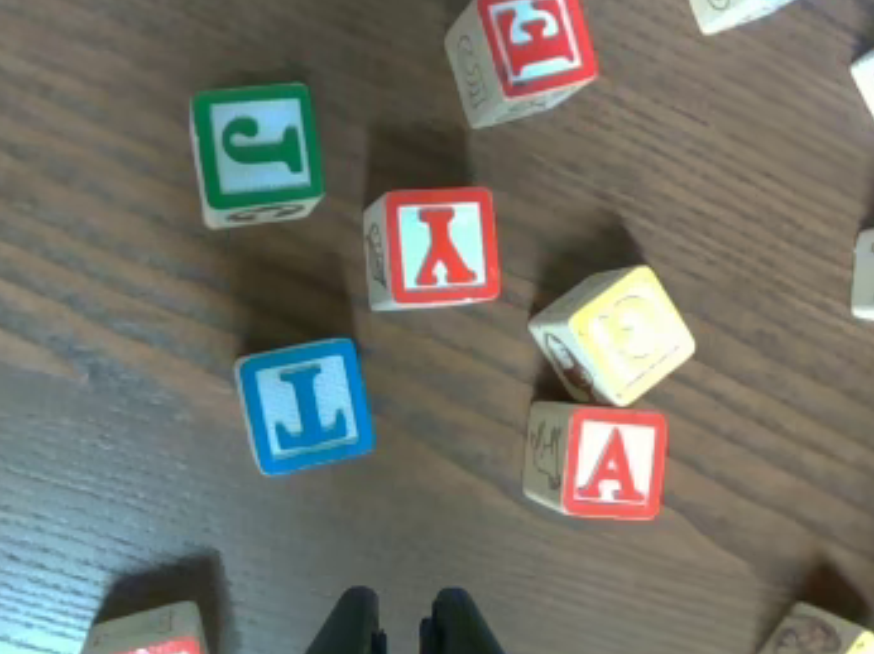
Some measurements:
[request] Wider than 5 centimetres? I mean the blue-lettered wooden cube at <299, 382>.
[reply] No.
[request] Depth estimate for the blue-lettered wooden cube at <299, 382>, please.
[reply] 20.8 centimetres.
